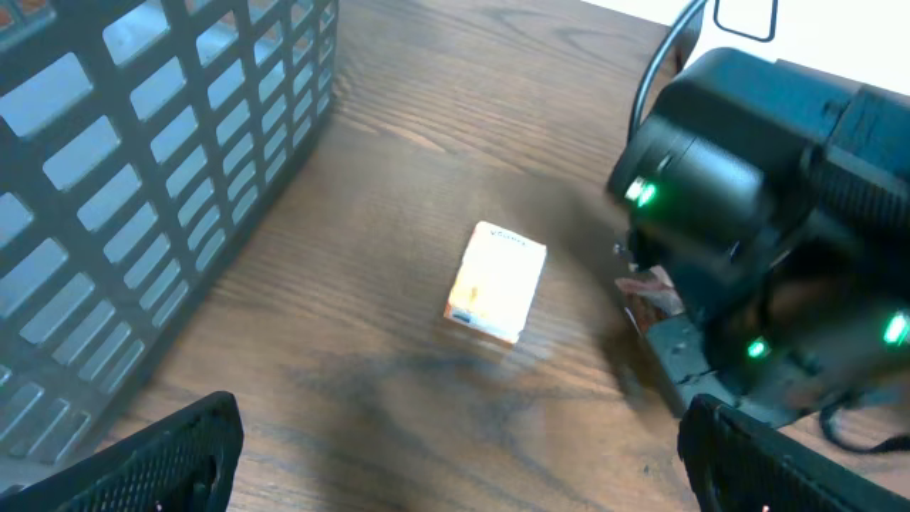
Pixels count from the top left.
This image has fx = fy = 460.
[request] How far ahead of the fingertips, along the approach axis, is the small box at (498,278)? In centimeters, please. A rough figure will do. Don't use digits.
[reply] Twenty centimetres.
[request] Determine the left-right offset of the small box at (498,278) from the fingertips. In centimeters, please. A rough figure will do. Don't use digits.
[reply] Three centimetres to the right.
